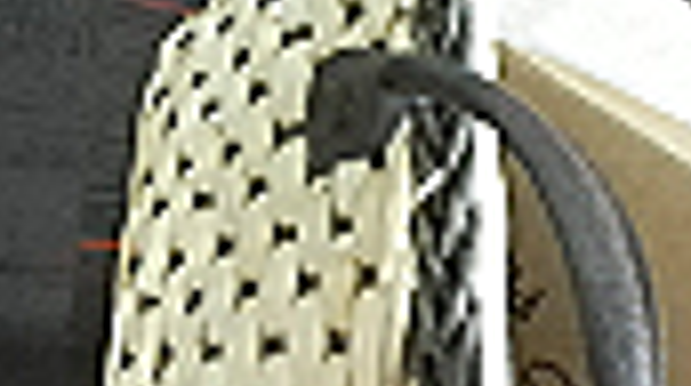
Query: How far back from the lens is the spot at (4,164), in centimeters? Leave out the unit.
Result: 87.5
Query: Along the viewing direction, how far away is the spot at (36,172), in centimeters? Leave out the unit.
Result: 89.2
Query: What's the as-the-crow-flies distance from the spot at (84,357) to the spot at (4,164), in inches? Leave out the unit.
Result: 9.4
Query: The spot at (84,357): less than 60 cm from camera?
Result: No.
